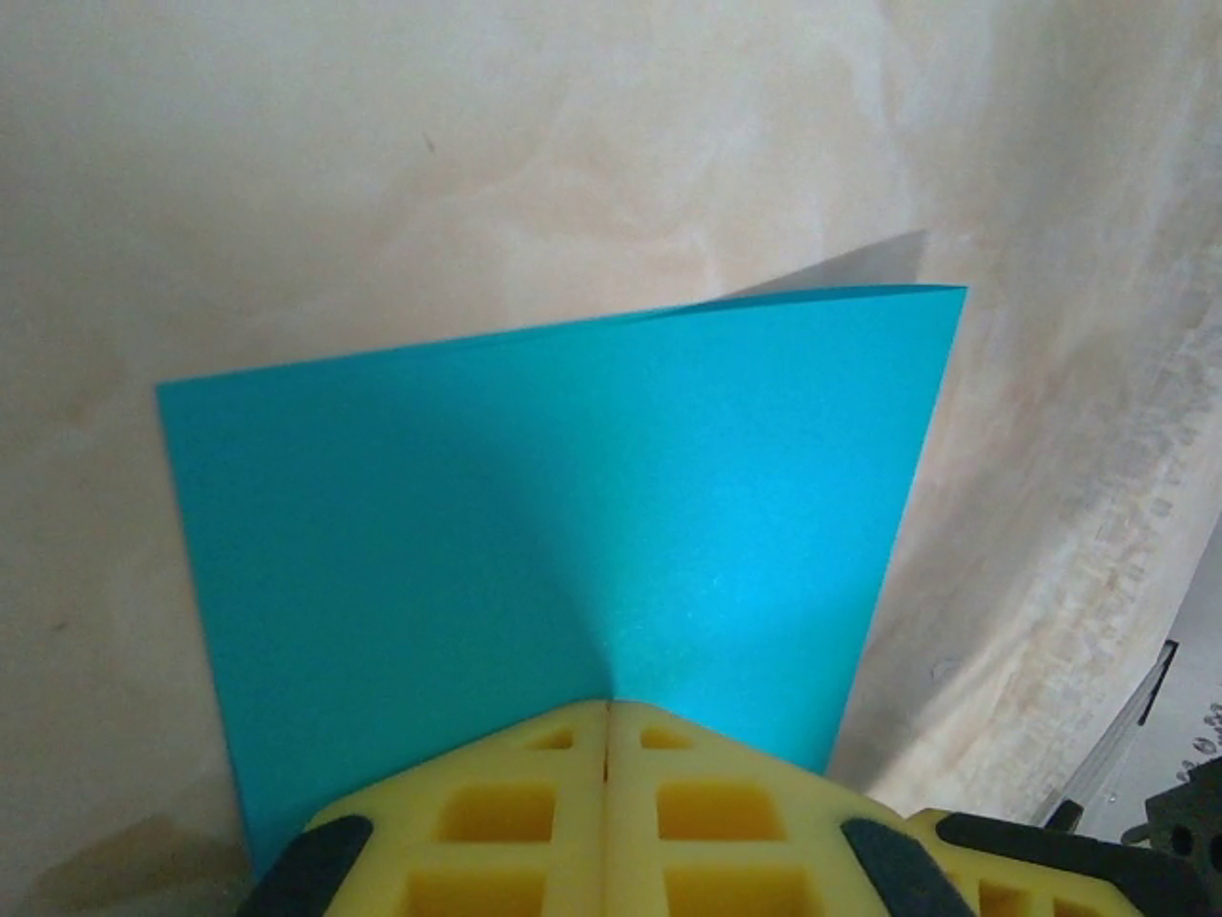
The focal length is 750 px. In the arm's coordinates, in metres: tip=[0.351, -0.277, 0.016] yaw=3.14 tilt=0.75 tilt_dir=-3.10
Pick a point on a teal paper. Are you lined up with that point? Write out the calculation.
Teal paper: pixel (451, 539)
Going straight down, the gripper lands at: (598, 734)
Offset right in the picture ≈ -0.019 m
Offset up in the picture ≈ 0.037 m
Picture right, in the arm's axes = (cos(yaw), sin(yaw)) = (cos(3.14), sin(3.14)) = (-1.000, 0.002)
Picture up, in the arm's axes = (-sin(yaw), cos(yaw)) = (-0.002, -1.000)
Move = offset right * picture right + offset up * picture up = -0.019 * (-1.000, 0.002) + 0.037 * (-0.002, -1.000) = (0.019, -0.037) m
New position = tip + move = (0.351, -0.277) + (0.019, -0.037) = (0.370, -0.314) m
Length of the move = sqrt(0.019^2 + (-0.037)^2) = 0.042 m
Lined up (within 0.02 m)? 0.042 >= 0.02, so no
